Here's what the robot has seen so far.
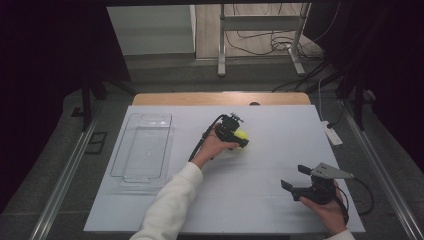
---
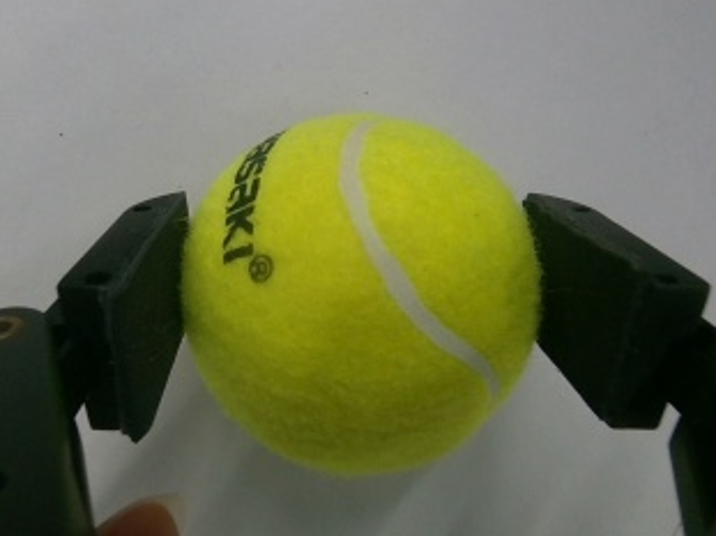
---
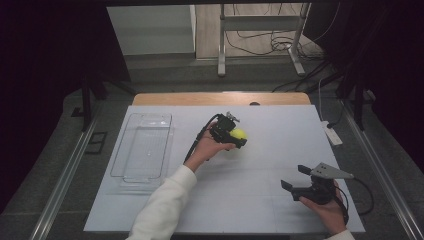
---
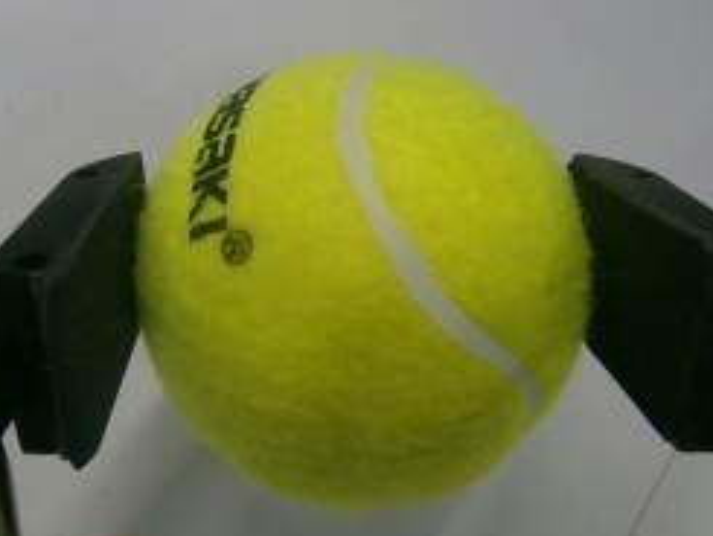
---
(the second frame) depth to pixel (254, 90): 143 mm
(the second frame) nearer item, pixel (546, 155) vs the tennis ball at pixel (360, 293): The tennis ball at pixel (360, 293)
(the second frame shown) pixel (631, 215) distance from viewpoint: 157 mm
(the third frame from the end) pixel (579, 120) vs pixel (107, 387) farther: Pixel (579, 120)
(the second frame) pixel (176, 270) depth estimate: 90 mm
